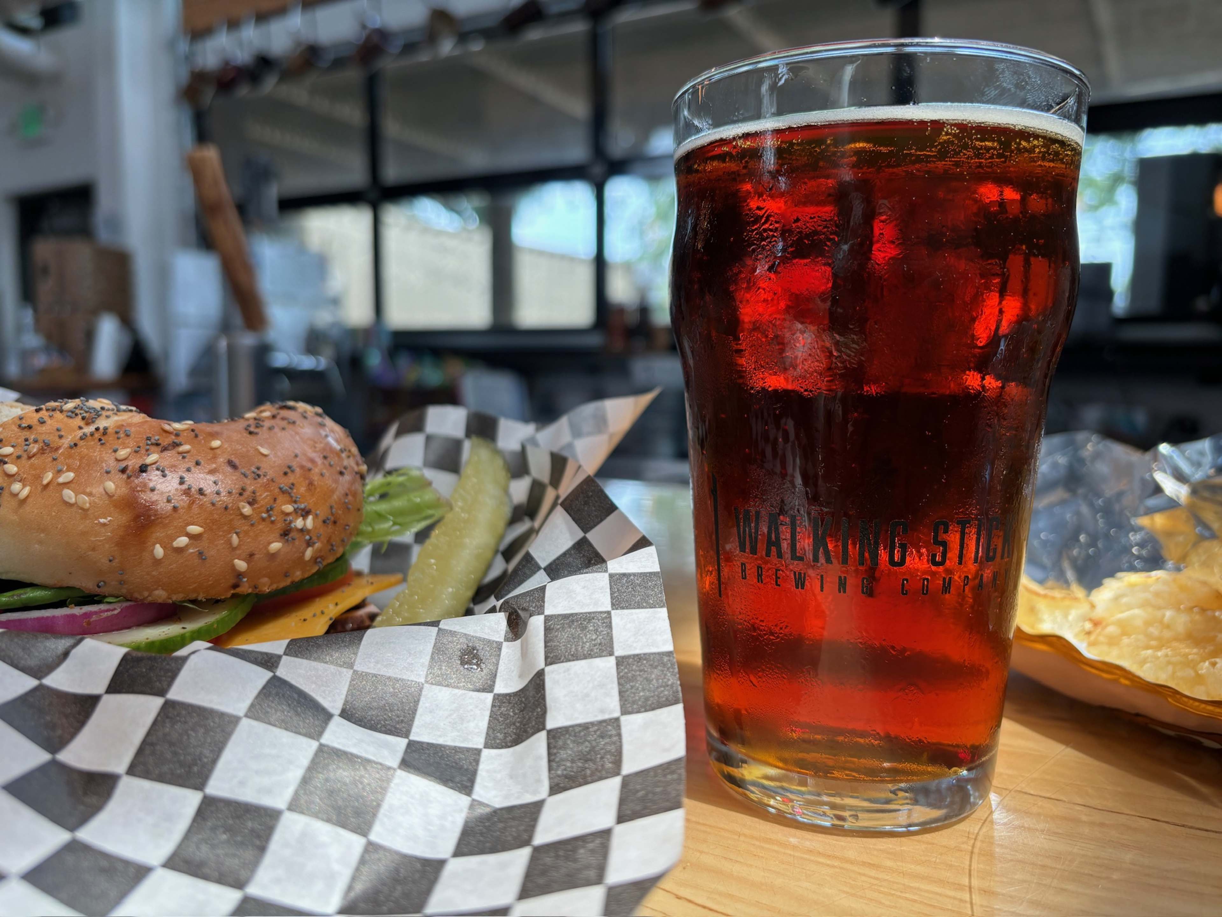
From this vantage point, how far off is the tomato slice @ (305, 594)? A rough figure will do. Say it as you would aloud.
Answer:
Two hundred ninety-two millimetres
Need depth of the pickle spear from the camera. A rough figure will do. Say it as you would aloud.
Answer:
Two hundred seventy-three millimetres
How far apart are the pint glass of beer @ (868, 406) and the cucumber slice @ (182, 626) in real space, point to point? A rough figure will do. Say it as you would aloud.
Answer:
One hundred sixty-four millimetres
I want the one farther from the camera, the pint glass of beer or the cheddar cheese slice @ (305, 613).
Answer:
The cheddar cheese slice
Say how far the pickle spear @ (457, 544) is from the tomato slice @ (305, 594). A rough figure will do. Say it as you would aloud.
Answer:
Fifty millimetres
